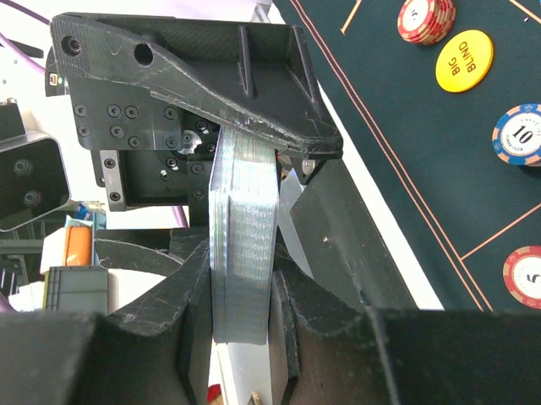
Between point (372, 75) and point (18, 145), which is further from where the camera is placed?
point (372, 75)

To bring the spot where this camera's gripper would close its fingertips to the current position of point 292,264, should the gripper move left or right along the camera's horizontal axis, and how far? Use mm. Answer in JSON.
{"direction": "right", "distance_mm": 19}

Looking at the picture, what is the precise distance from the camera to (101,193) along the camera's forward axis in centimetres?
20.4

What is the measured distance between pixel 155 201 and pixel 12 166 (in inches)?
2.83

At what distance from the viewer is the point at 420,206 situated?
0.347m

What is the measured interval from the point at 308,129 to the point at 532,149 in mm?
208

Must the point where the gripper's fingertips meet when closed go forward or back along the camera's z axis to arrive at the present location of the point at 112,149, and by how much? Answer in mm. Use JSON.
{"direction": "forward", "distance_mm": 20}

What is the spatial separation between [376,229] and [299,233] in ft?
0.490

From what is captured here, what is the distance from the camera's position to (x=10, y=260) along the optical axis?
2859 mm

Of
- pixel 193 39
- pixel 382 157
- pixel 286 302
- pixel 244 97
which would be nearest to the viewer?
pixel 286 302

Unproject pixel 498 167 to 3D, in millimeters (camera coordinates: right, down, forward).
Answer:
(171, -26, 285)

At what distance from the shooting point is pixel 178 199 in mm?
206

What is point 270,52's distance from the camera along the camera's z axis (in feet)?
0.507

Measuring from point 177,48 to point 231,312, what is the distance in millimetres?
107

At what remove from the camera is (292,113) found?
0.365ft

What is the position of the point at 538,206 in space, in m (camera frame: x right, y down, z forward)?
(0.183, 0.003, 0.260)

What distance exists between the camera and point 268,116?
0.361ft

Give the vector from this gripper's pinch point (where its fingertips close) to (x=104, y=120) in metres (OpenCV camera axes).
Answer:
(-0.063, -0.055, 0.013)

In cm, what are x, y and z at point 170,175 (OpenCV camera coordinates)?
(-5.5, -1.5, 19.8)

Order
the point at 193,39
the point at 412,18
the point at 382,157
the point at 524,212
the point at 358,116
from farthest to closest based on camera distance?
1. the point at 358,116
2. the point at 382,157
3. the point at 412,18
4. the point at 524,212
5. the point at 193,39

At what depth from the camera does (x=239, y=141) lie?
122mm

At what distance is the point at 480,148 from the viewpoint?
0.977ft

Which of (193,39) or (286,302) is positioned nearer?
(286,302)

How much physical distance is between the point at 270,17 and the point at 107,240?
579mm

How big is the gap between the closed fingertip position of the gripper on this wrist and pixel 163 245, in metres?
0.055

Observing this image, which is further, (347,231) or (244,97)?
(347,231)

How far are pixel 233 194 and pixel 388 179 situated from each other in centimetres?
31.4
